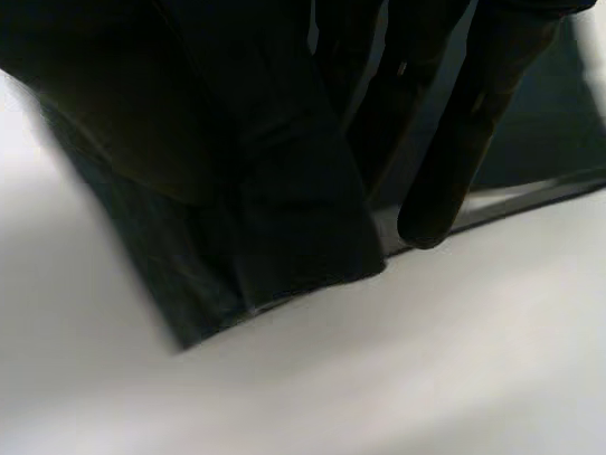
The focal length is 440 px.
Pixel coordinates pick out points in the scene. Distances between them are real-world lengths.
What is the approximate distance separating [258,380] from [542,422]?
18.0 cm

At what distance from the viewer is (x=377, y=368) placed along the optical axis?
0.254m

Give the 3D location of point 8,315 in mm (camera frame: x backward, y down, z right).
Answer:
(-224, 47, -155)

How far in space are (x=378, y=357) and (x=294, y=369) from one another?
0.162 ft

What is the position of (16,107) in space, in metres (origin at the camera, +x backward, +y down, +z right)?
(-0.233, -0.065, -0.156)

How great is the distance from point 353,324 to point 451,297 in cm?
6.4

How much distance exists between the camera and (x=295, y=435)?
243 millimetres

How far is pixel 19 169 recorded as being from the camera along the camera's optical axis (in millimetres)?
231

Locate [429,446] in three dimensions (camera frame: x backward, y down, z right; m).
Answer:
(-0.257, 0.128, 0.074)

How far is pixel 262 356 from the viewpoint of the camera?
0.241 meters

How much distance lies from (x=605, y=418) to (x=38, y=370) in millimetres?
340

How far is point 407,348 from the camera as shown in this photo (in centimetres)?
25.9

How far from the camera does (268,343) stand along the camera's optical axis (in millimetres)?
242

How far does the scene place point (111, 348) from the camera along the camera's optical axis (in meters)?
0.231

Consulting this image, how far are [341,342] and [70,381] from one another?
0.148 m

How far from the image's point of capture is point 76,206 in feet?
0.765

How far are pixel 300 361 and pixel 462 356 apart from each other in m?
0.100

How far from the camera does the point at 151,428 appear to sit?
230 millimetres
